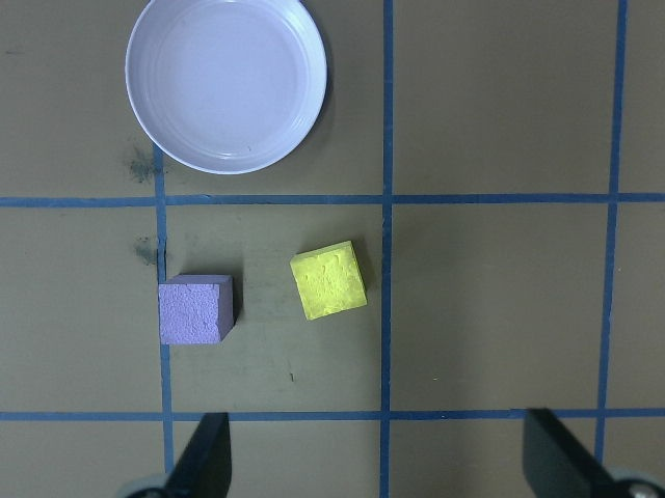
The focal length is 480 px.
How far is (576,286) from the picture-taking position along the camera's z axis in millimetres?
516

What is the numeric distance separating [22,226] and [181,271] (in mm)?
175

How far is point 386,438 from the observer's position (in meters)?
0.531

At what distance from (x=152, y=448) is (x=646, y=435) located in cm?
55.0

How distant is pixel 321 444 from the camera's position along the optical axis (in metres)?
0.532

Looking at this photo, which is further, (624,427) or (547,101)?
(624,427)

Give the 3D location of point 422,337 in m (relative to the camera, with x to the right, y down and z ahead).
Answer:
(0.091, 0.100, 0.521)

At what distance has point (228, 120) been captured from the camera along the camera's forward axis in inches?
19.54

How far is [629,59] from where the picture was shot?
49.4 cm

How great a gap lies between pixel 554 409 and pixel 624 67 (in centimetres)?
37.2

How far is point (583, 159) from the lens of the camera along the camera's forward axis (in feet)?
1.653

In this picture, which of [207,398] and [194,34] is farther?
[207,398]

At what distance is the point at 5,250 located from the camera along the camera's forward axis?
51.1 cm

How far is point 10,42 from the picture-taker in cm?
49.2

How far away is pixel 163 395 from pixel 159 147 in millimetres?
269

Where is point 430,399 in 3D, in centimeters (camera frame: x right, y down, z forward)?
(10.1, 16.9, 52.7)

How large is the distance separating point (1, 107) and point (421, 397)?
1.780 feet

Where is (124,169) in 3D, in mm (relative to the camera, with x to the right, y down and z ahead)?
(-225, -81, 504)

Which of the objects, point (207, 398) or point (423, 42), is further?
point (207, 398)

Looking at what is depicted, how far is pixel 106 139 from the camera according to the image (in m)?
0.501

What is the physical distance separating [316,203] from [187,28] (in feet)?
0.723
